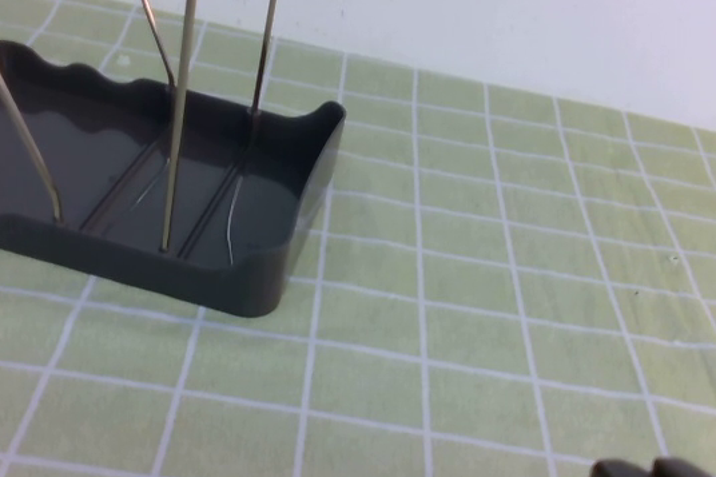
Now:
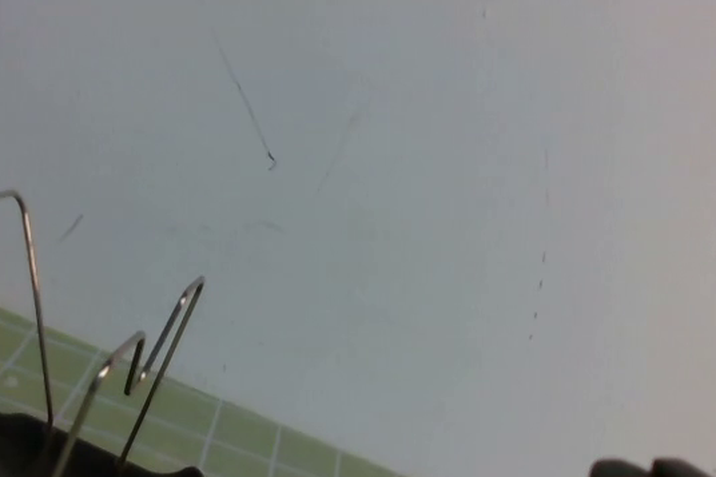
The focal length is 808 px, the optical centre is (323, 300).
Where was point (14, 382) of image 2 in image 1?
[126, 61]
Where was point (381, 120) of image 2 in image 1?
out of view
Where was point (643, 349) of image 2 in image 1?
out of view
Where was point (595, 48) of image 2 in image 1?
out of view
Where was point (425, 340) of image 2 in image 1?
out of view
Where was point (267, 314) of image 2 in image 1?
out of view
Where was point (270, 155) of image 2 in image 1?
out of view
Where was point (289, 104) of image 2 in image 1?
out of view
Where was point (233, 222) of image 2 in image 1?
out of view
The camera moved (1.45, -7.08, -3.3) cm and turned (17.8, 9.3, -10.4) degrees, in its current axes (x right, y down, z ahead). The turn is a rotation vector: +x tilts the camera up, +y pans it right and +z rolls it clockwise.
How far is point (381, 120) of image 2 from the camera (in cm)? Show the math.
Match in image 1: out of view, so can't triangulate
Depth by eye ≈ 52.9 cm
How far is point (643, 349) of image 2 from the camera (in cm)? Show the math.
Match in image 1: out of view, so can't triangulate
Depth by eye ≈ 57.5 cm
